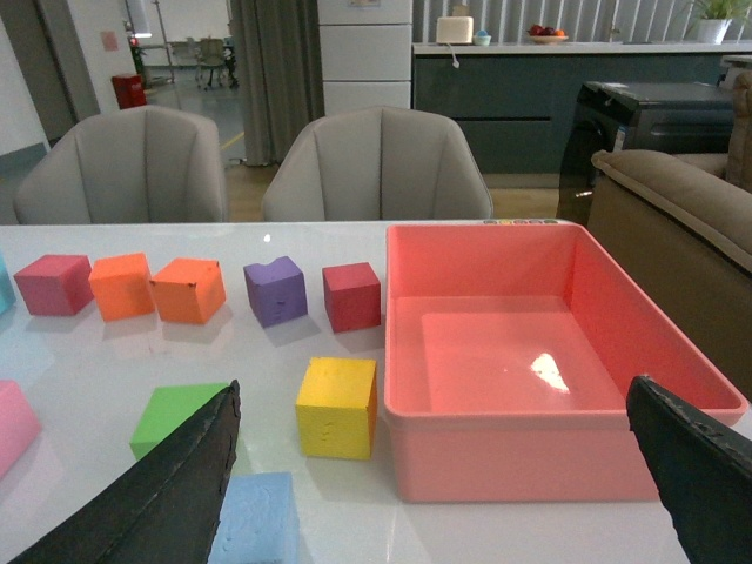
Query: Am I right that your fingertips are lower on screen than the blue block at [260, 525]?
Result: no
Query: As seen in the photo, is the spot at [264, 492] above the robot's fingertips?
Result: no
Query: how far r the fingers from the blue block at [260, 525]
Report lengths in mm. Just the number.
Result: 239
